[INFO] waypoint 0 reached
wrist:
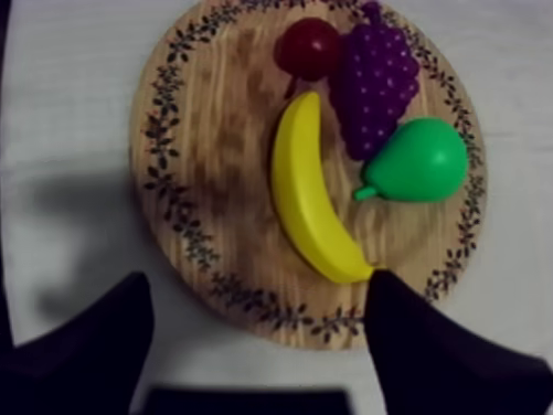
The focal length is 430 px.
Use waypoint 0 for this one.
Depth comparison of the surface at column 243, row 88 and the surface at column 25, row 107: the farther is the surface at column 243, row 88.
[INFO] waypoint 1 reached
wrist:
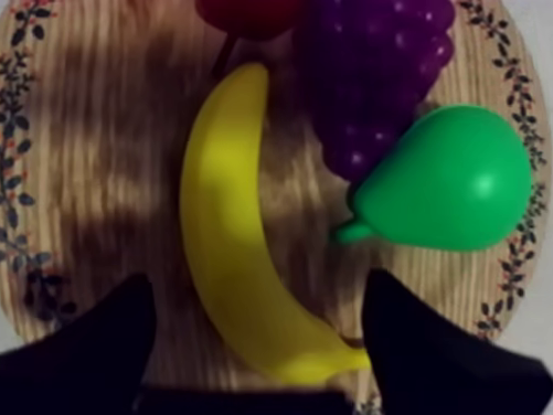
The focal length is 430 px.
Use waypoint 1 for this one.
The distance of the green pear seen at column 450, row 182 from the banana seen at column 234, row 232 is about 8.3 centimetres.
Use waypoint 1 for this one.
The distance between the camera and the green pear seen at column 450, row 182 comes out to 15.3 centimetres.
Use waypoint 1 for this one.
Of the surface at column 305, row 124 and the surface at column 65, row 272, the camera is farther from the surface at column 305, row 124.
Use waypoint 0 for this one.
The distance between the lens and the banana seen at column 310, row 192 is 27.5 centimetres.
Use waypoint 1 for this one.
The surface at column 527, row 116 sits 21.0 centimetres from the camera.
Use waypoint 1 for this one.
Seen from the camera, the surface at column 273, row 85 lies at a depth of 18.7 centimetres.
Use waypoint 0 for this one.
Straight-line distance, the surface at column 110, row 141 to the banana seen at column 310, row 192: 13.9 centimetres.
